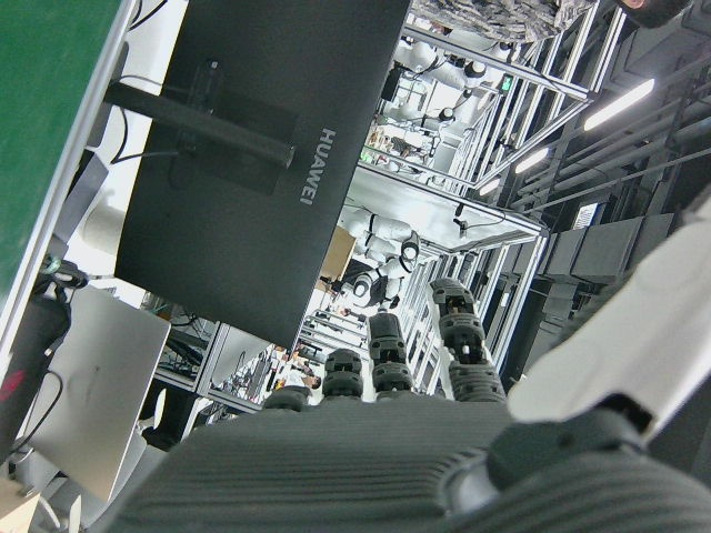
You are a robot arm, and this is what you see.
Q: quick check: point (178, 195) or point (466, 446) closer to cam?
A: point (466, 446)
Q: How far apart are point (267, 66) and point (632, 373) in real space, point to point? Measure in centimetres. No need to be exact. Just the number.
A: 73
Q: Range to point (267, 66)? Measure in centimetres. No need to be exact. Just the number.
A: 71
Q: Between point (244, 117) and point (338, 383), which is nearer the lens?
A: point (338, 383)
